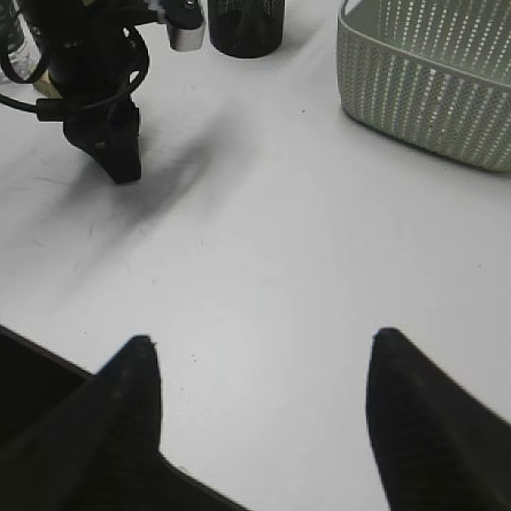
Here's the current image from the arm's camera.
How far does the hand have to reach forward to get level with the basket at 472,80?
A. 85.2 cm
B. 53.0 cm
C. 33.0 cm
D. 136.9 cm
C
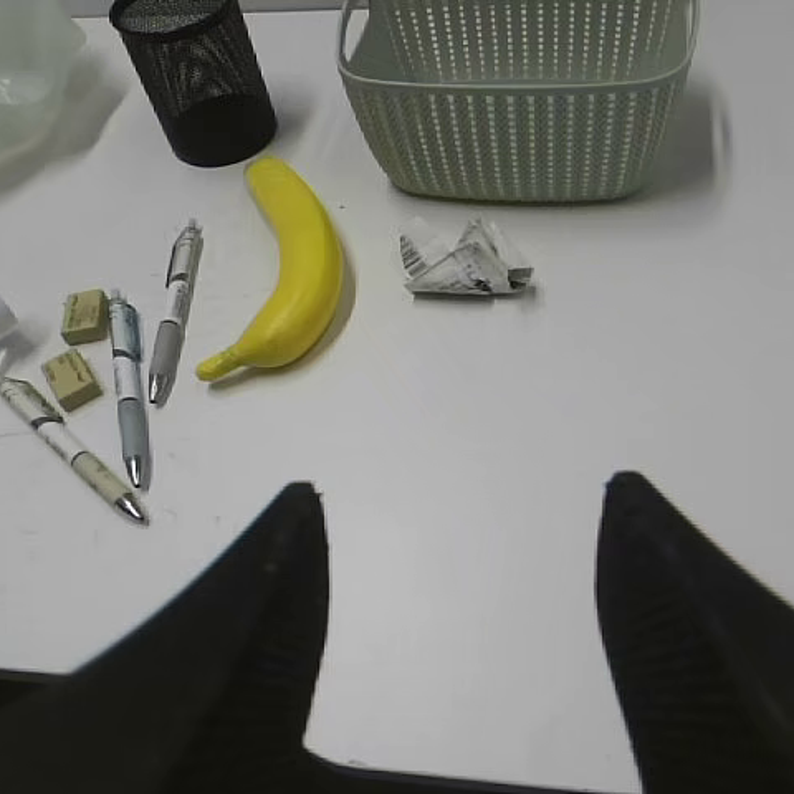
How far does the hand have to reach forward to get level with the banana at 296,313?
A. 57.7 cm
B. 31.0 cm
B
